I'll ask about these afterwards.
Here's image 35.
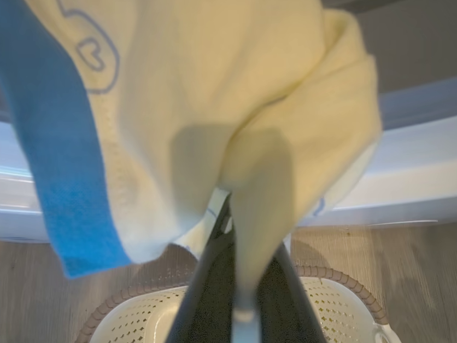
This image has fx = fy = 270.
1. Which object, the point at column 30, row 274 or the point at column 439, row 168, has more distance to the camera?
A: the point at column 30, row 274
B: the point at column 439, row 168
A
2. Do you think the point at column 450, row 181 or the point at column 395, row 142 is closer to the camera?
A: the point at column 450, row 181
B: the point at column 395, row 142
B
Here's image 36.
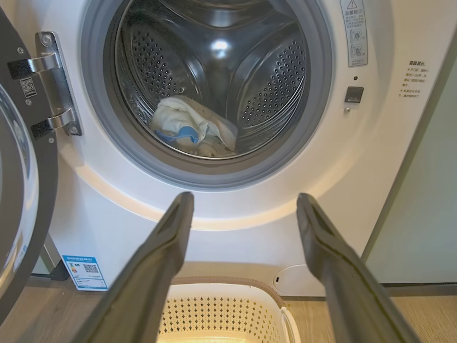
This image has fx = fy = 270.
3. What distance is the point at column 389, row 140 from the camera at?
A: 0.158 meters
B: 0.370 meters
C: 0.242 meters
B
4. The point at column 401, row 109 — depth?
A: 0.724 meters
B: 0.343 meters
B
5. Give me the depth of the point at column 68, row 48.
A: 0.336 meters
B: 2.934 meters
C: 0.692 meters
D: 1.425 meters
A
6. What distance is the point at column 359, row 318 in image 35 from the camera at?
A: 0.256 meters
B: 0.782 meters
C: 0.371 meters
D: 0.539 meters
A
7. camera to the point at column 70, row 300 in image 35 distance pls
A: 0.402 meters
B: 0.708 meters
A
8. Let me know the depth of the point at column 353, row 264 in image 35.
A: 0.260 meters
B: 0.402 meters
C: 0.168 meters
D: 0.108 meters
B
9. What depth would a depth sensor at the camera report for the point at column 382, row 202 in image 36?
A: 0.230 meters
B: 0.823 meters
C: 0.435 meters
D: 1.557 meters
C
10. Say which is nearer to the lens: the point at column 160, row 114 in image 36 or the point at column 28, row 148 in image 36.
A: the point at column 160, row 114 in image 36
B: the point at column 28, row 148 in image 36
B
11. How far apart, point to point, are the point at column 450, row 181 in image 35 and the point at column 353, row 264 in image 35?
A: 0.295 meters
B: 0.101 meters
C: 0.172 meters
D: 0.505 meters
A
